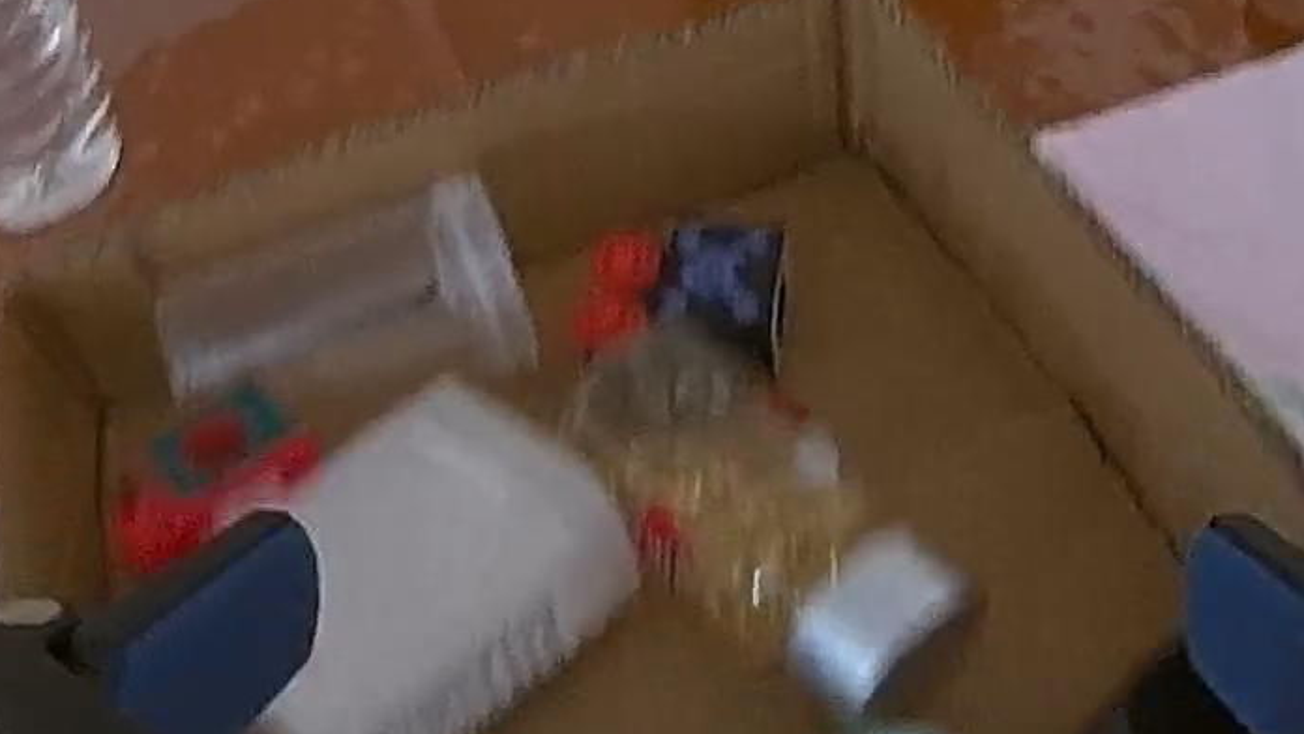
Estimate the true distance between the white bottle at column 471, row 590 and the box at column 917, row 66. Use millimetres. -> 175 millimetres.
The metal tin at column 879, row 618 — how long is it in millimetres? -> 34 millimetres.
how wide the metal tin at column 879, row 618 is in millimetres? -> 22 millimetres.
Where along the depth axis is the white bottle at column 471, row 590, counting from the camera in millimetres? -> 261 millimetres.
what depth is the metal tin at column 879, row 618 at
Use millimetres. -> 250 millimetres.
